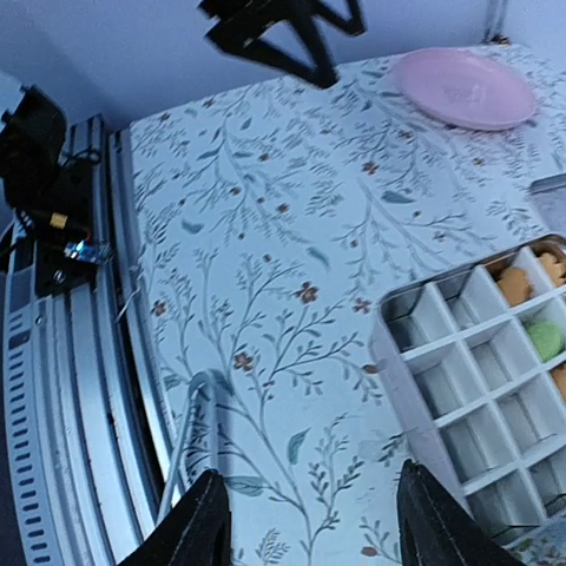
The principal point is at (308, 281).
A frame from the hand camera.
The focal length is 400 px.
Position of the green cookie w.r.t. the fingertips, camera axes x right, y down, z forward, in mm.

(172, -13, 161)

